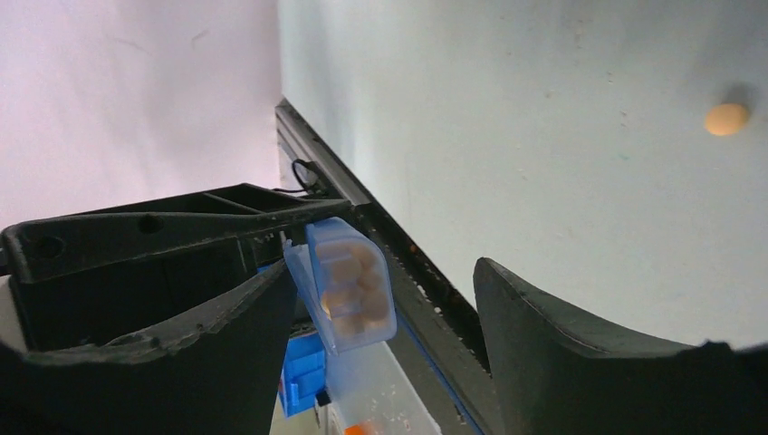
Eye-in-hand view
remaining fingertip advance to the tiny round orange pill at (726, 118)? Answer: about 2.5 cm
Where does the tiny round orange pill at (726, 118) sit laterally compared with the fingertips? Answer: 11.3 cm right
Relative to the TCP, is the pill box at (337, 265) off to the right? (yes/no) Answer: no
